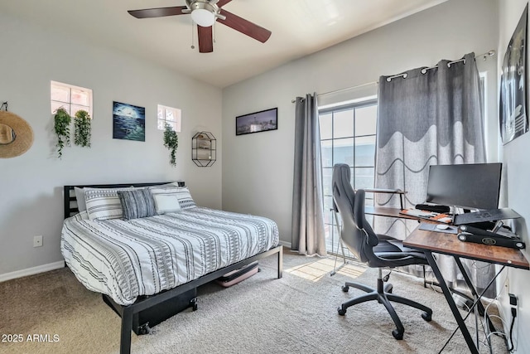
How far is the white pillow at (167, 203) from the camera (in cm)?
302.9
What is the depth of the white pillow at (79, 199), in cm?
277.0
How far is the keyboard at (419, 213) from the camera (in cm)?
205.7
